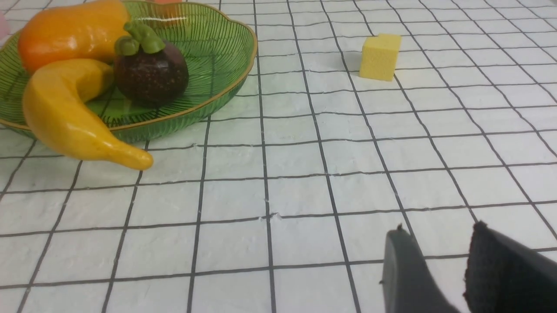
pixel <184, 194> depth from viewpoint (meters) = 0.301
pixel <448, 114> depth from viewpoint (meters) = 0.381
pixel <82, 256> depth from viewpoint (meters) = 0.260
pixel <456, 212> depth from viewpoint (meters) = 0.291
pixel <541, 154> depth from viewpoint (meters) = 0.339
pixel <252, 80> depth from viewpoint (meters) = 0.426
